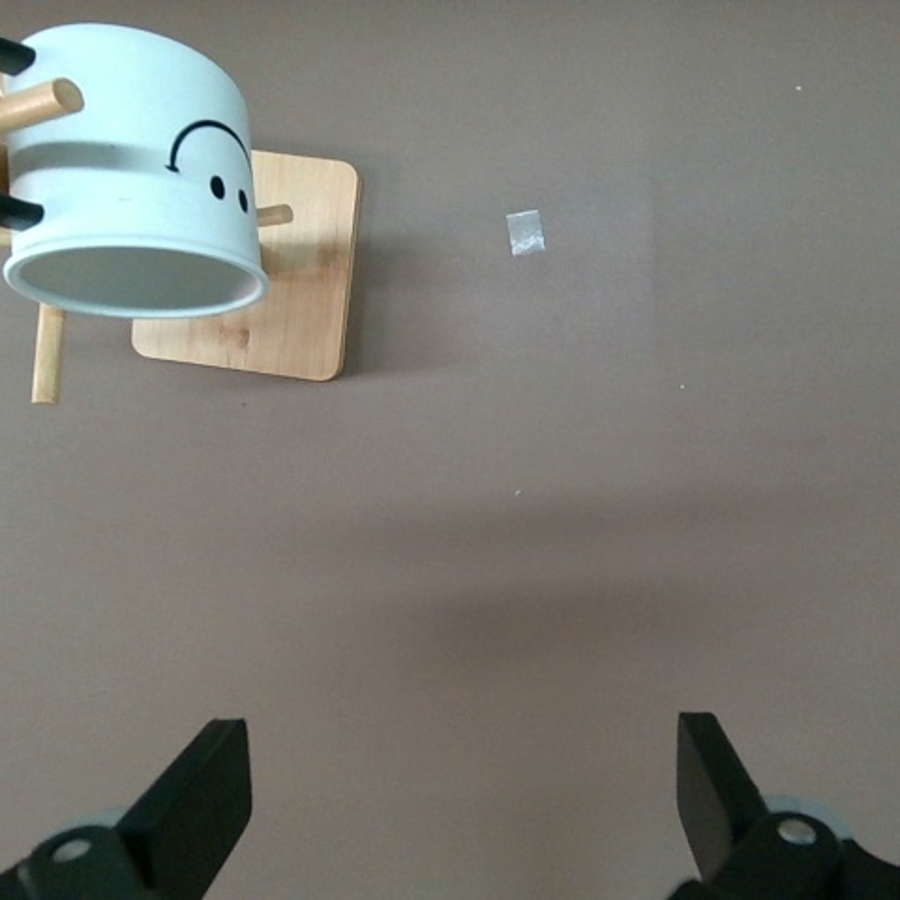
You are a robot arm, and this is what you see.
<question>Considering only the image, should the cup at (135, 179) be slid left or right to align with the gripper?</question>
<answer>Right</answer>
<question>Which way, closer to the camera or farther from it, must the cup at (135, 179) be carried to arrive at the small pale scrap at (524, 233)?</question>
<answer>Farther</answer>
<question>which direction should the gripper slide sideways so it gets farther from the small pale scrap at (524, 233)?</question>
<answer>Left</answer>
